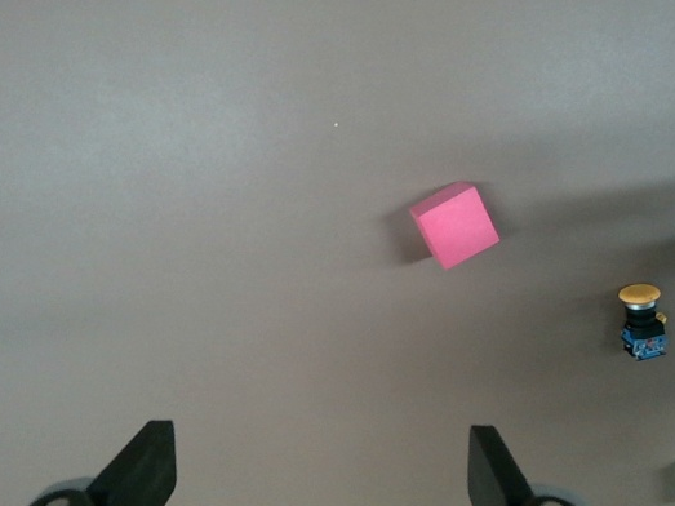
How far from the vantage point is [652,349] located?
0.528 m

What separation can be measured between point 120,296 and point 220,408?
16.8 cm

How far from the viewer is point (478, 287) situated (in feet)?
1.781

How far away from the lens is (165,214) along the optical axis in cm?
52.7

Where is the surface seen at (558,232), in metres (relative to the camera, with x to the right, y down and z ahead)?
(0.237, -0.021, 0.529)

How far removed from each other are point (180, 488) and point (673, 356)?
604mm

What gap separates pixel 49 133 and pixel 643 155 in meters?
0.608

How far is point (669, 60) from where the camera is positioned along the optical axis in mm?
490

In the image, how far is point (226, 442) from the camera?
58.6cm

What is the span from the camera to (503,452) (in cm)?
12.7

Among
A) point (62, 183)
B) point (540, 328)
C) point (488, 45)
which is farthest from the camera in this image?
point (540, 328)

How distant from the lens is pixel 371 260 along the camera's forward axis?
1.760ft

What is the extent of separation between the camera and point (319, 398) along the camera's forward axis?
572 millimetres

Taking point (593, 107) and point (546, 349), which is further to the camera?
point (546, 349)

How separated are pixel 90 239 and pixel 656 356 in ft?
2.047

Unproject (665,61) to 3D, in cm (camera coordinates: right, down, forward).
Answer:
(32.8, -19.2, 49.0)

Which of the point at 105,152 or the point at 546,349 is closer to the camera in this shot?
the point at 105,152
